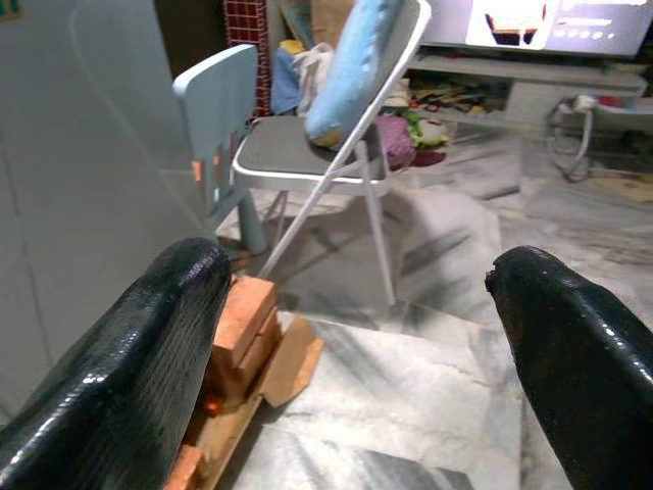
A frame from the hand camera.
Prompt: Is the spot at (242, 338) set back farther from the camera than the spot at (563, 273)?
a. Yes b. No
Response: a. Yes

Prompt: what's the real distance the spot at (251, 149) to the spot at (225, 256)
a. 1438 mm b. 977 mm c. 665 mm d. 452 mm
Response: b. 977 mm

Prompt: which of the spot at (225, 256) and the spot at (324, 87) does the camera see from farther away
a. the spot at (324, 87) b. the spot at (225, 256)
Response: a. the spot at (324, 87)

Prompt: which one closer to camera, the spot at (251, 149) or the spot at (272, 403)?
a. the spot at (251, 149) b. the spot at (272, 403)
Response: b. the spot at (272, 403)

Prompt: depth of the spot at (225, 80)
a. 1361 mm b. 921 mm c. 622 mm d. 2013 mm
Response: b. 921 mm

